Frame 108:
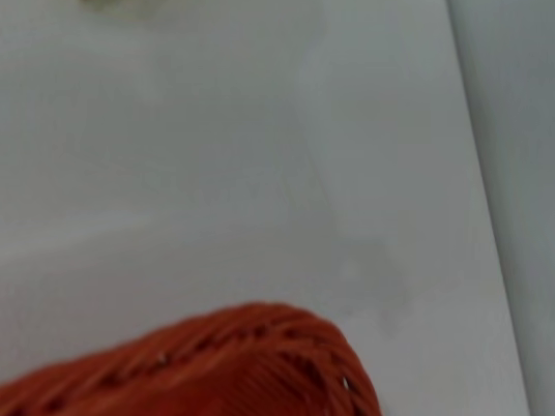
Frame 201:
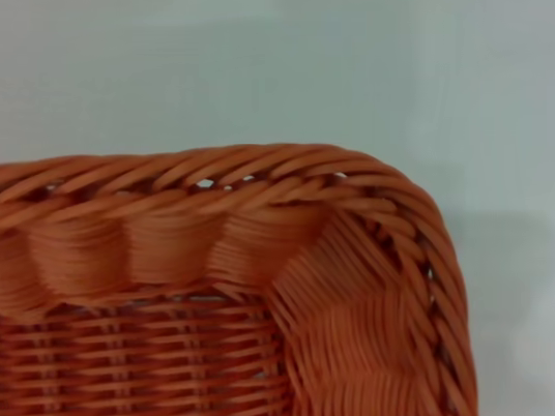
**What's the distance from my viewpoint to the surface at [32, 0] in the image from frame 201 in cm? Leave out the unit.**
24.5

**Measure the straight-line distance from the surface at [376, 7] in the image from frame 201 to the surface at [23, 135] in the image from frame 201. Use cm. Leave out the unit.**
15.9

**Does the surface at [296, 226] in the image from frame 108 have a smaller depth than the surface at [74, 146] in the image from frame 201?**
no

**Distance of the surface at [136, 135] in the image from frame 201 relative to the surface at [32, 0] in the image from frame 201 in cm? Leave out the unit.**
6.6

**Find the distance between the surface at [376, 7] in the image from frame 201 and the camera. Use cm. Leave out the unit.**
27.9

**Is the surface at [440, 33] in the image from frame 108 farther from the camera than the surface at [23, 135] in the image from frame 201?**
yes

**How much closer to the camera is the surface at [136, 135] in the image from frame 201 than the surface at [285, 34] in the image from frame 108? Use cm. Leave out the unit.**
9.9

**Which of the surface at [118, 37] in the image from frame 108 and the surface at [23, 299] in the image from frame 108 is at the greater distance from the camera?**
surface at [118, 37] in the image from frame 108

